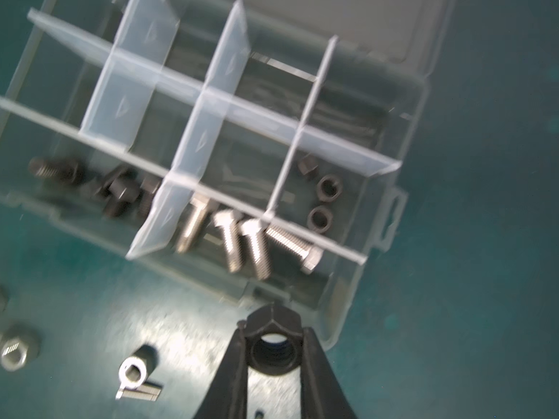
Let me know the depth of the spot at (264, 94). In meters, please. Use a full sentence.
Measured from the camera, the spot at (264, 94) is 0.226 metres away.

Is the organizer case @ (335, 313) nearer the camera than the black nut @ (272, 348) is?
no

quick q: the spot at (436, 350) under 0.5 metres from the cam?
yes

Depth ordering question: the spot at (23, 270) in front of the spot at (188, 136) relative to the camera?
no

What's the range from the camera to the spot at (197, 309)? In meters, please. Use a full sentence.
In camera coordinates, the spot at (197, 309) has a depth of 0.228 metres.

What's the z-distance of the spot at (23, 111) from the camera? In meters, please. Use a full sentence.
From the viewpoint of this photo, the spot at (23, 111) is 0.173 metres away.

